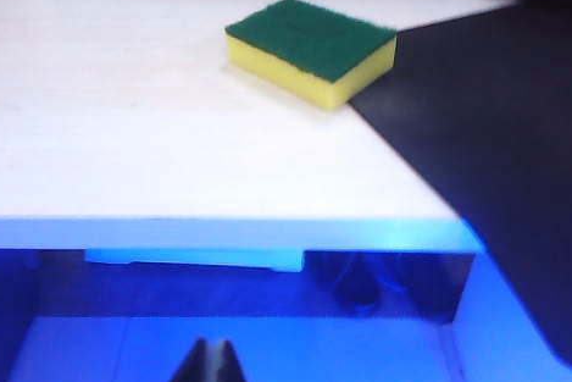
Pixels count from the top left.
(1) What's the lateral misalignment of the sponge relative to the jaws?
Solution: right by 36 mm
(2) what's the forward distance to the sponge from the fingertips along the gripper's axis
Solution: 282 mm
